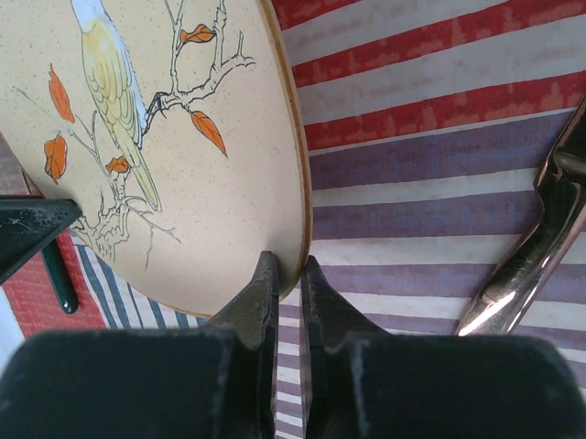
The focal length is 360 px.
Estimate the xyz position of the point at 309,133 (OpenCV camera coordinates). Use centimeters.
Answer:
(0.6, -3.6, 15.1)

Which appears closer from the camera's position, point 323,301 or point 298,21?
point 323,301

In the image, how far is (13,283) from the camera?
35.3cm

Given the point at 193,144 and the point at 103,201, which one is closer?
the point at 193,144

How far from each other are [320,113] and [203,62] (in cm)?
4.9

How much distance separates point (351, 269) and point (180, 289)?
0.094 metres

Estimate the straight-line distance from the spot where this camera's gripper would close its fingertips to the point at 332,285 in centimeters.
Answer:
3.3

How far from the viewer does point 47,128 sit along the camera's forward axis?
19.9cm

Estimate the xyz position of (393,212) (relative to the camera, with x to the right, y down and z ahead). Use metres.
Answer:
(0.039, -0.003, 0.145)

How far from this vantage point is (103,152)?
187 millimetres

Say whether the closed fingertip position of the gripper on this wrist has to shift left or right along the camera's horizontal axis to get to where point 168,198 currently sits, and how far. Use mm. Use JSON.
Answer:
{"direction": "left", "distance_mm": 61}

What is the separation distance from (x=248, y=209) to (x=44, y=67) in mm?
135

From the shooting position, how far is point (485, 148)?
12.1cm

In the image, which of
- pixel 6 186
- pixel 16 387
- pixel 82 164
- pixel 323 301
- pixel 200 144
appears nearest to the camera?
pixel 16 387

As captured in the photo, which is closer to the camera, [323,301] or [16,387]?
[16,387]

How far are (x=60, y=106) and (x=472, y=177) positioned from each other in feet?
0.663

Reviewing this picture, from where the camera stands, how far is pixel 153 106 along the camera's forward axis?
15.6 cm

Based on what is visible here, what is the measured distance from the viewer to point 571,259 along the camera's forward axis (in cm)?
12.1

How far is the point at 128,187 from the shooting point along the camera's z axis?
0.617ft

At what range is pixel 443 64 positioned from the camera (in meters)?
0.119

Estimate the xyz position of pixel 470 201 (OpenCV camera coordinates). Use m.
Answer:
(0.064, -0.006, 0.130)

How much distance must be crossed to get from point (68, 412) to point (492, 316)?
14.8 cm

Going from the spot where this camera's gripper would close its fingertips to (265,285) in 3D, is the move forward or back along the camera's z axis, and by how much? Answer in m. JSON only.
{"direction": "back", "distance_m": 0.045}

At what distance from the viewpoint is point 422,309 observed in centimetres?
15.3

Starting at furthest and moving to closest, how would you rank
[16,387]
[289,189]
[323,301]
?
[289,189]
[323,301]
[16,387]

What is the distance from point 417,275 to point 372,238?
24 millimetres

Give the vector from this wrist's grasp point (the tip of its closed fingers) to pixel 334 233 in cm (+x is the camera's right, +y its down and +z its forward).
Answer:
(1.9, -1.0, 1.2)
